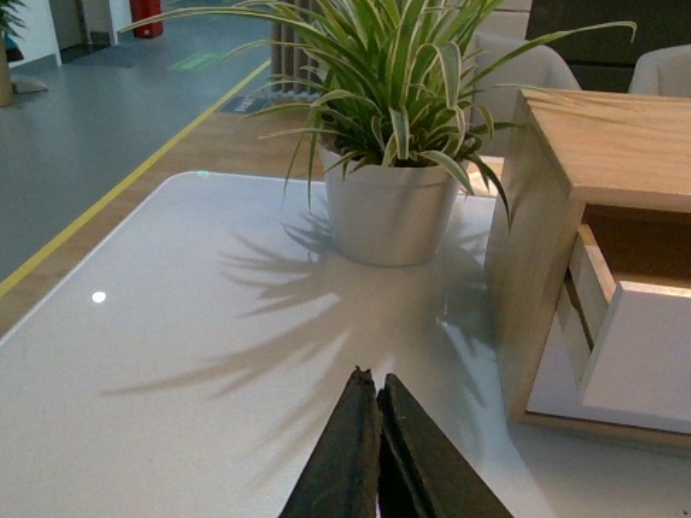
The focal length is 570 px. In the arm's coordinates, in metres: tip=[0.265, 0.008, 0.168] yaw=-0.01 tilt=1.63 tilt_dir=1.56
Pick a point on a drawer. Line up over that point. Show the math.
Drawer: at (667, 298)
Going straight down, the gripper lands: below the picture
Gap right in the picture ≈ 0.160 m
Gap up in the picture ≈ 0.155 m
Picture right, in the arm's axes = (cos(yaw), sin(yaw)) = (cos(-0.01), sin(-0.01)) = (1.000, -0.010)
Picture up, in the arm's axes = (-sin(yaw), cos(yaw)) = (0.010, 1.000)
Move = gap right × picture right + gap up × picture up = 0.160 × (1.000, -0.010) + 0.155 × (0.010, 1.000) = (0.162, 0.153) m
Target = tip + move = (0.265, 0.008) + (0.162, 0.153) = (0.427, 0.161) m
Distance to move = √(0.162² + 0.153²) = 0.223 m
Lined up before the move (within 0.02 m)? 0.223 ≥ 0.02, so no
